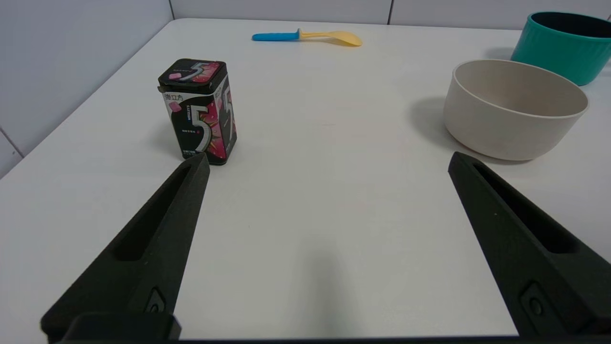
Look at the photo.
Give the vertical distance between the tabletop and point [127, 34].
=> 2.7 centimeters
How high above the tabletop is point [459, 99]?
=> 4.7 centimeters
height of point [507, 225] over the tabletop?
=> 11.4 centimeters
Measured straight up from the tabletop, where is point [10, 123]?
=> 2.5 centimeters
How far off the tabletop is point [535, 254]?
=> 11.8 centimeters
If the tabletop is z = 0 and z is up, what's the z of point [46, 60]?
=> 5.2 centimeters
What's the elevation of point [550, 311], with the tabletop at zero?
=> 11.2 centimeters
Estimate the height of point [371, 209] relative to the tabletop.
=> 0.0 centimeters
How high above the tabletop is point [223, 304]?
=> 0.0 centimeters
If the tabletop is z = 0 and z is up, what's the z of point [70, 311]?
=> 11.9 centimeters
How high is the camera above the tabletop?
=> 18.1 centimeters
